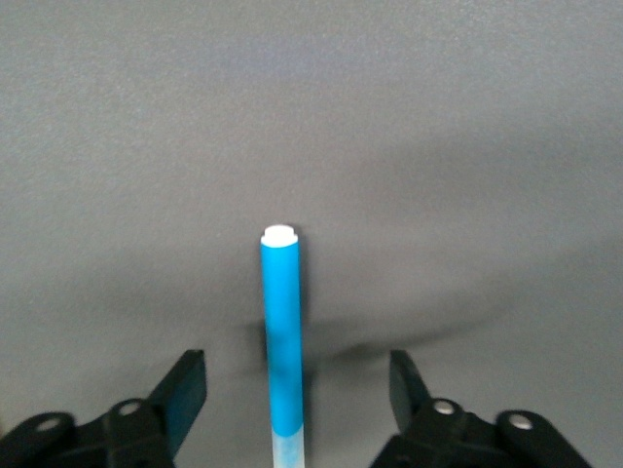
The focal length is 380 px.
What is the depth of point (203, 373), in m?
0.155
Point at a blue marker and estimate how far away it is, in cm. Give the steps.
Location: (282, 331)
Edge pixels: (265, 346), (301, 345)
Apparent size = √((301 − 265)² + (346 − 345)²) = 36 px
Actual size ≈ 1.5 cm
Distance from the camera = focal length × actual size ÷ apparent size = 380 × 1.5 ÷ 36 = 15.8 cm
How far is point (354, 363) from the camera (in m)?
0.171
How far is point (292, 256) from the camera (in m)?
0.149
